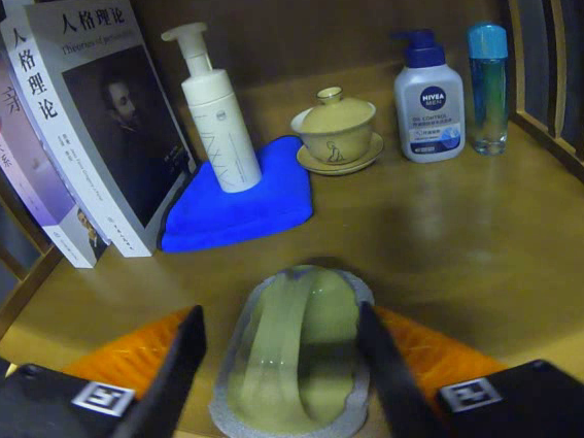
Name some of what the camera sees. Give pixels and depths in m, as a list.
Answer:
- wooden countertop (493, 248): 0.203 m
- blue cloth (236, 207): 0.280 m
- greenish sealed pouch (293, 358): 0.121 m

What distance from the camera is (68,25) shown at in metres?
0.180

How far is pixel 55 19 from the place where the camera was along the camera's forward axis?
0.539 ft

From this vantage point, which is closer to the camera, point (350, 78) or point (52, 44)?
point (52, 44)

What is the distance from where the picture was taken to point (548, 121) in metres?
0.245

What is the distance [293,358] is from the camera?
4.76 inches

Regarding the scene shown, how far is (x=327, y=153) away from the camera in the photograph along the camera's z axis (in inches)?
11.82

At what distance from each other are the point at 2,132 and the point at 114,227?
0.140 metres

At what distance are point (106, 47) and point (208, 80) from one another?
10.8 centimetres

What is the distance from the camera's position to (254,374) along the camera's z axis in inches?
4.70

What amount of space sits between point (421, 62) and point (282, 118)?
18.1cm

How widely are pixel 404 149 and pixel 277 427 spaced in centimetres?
28.9

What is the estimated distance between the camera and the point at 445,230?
0.232 m

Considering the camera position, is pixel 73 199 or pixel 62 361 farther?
pixel 73 199

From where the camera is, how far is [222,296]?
234mm

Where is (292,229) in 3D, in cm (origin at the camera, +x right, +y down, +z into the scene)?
(0.0, 1.0, 27.9)

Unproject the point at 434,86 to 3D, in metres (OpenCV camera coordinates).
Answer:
(0.122, -0.125, 0.246)

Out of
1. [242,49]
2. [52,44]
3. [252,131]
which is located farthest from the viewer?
[252,131]
